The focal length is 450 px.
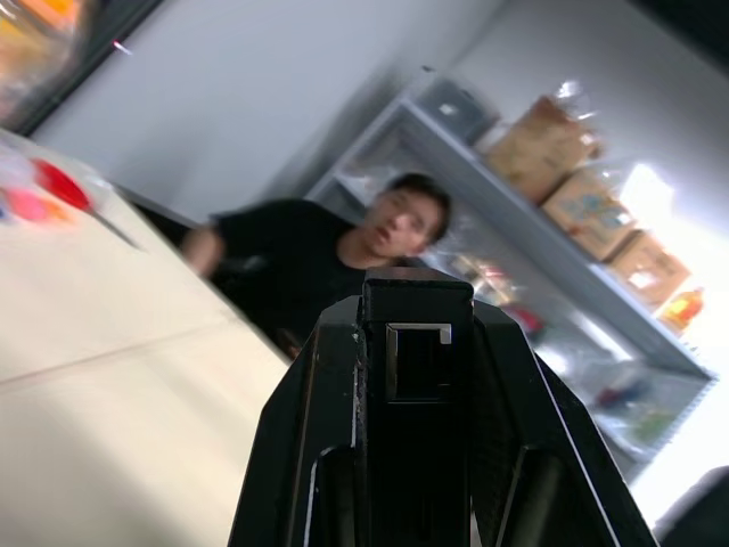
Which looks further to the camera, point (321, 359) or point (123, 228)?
point (123, 228)

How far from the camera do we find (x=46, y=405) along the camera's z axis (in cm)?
27.9

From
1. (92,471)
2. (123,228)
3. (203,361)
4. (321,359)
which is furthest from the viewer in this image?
(123,228)

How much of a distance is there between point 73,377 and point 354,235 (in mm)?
839

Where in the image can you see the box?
(590, 214)

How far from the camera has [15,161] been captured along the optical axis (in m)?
0.434

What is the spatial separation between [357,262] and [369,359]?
1.037m

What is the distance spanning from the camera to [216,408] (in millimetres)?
447

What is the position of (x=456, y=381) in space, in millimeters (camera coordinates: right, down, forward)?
(16, 19, 79)

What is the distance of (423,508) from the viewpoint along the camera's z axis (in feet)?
0.253

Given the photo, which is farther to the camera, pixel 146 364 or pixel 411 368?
pixel 146 364

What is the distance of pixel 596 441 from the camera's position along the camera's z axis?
61 mm

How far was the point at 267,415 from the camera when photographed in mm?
64

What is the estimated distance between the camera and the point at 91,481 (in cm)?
25.9

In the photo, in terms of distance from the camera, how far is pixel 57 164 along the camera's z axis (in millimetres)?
632

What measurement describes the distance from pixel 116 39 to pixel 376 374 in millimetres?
1044

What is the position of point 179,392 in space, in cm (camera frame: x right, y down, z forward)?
(-17.2, 10.9, 41.6)
